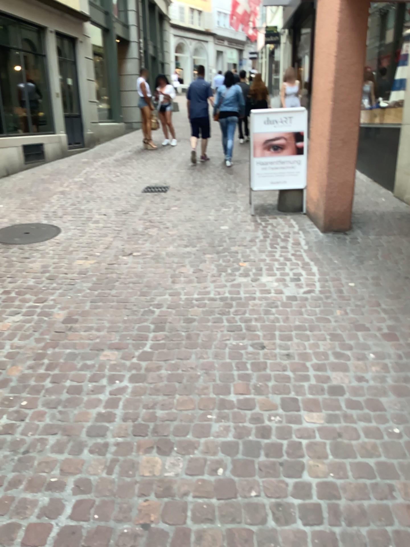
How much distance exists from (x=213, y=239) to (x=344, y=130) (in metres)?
1.63

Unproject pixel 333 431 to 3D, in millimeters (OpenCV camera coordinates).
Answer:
(596, 758, 2076)

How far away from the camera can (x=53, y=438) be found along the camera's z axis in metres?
2.10

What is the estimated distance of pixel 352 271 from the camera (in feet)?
11.9

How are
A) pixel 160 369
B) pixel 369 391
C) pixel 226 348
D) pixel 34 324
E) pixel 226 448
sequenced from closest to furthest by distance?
pixel 226 448
pixel 369 391
pixel 160 369
pixel 226 348
pixel 34 324

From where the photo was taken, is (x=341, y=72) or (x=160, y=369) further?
(x=341, y=72)

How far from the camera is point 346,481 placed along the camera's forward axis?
5.97 ft

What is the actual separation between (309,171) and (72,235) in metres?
2.61

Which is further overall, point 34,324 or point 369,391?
point 34,324

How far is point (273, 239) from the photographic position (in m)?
4.42

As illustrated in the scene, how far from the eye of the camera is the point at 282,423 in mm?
2141

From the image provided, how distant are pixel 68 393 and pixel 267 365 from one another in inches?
43.4

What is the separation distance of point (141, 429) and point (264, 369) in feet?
2.54

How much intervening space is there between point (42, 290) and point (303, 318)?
80.1 inches

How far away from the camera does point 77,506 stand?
1752 millimetres

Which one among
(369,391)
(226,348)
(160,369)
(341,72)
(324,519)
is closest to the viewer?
(324,519)

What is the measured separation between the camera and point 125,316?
10.3 ft

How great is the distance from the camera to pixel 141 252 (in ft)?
14.1

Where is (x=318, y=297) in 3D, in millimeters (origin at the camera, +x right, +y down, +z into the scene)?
(832, 215, 3275)

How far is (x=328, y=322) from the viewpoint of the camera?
2949mm

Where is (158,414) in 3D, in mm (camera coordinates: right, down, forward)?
(-229, 731, 2234)

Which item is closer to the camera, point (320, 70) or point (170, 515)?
point (170, 515)

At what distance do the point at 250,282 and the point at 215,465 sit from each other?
1820mm
